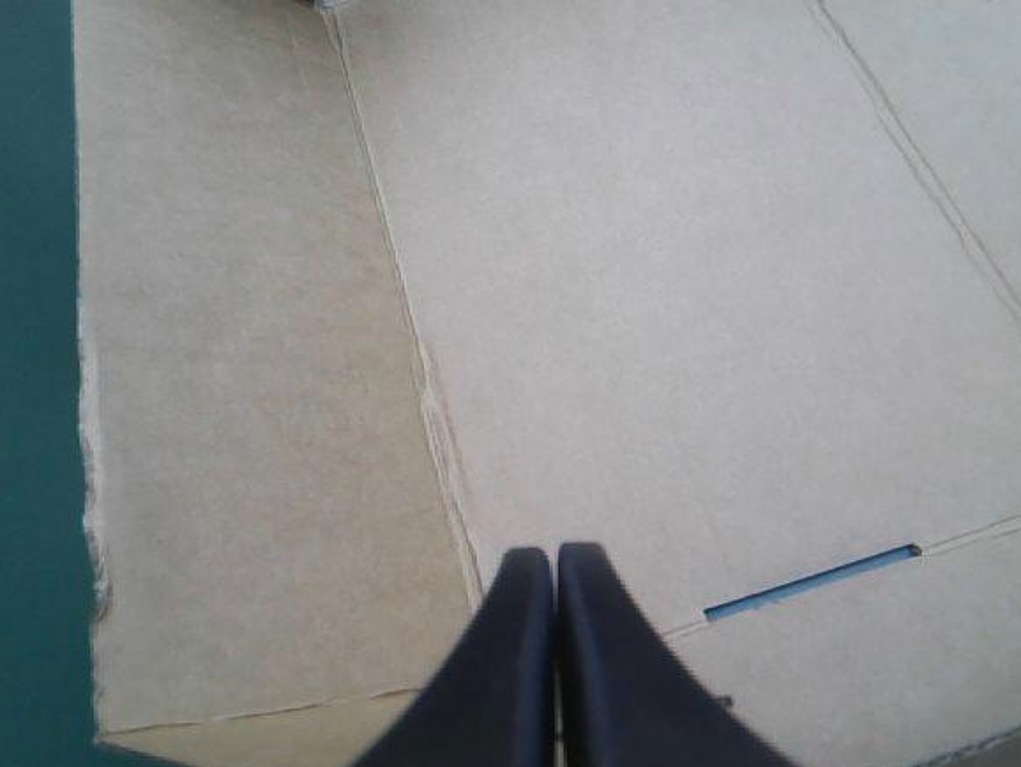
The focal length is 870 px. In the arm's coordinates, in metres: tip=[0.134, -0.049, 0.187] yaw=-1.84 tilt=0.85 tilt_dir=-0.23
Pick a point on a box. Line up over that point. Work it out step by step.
Box: pixel (691, 265)
Where the gripper would land: (577, 723)
Error right in the picture ≈ 0.043 m
Error up in the picture ≈ 0.140 m
Picture right, in the arm's axes = (cos(yaw), sin(yaw)) = (cos(-1.84), sin(-1.84)) = (-0.266, -0.964)
Picture up, in the arm's axes = (-sin(yaw), cos(yaw)) = (0.964, -0.266)
Move = error right × picture right + error up × picture up = 0.043 × (-0.266, -0.964) + 0.140 × (0.964, -0.266) = (0.124, -0.079) m
Goal = tip + move = (0.134, -0.049) + (0.124, -0.079) = (0.258, -0.128) m
Length of the move = √(0.124² + (-0.079)²) = 0.147 m
Lined up before the move (within 0.02 m)? 0.147 ≥ 0.02, so no
